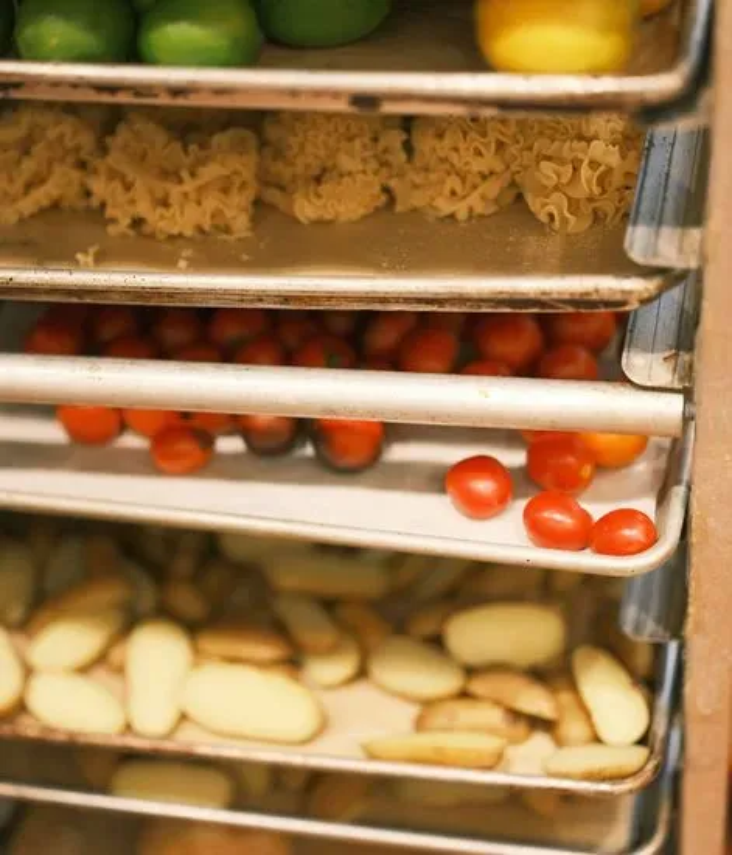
> How wide should I open the fingers to get around the red cherry tomato @ (x=557, y=521)?
2.4 cm.
> Please estimate the real-world length of the curly lasagna noodle @ (x=176, y=179), taking its longest visible dimension.
7.4 cm.
> Give the true size of the sliced potato @ (x=440, y=750) along its longest axis.
6.4 cm.
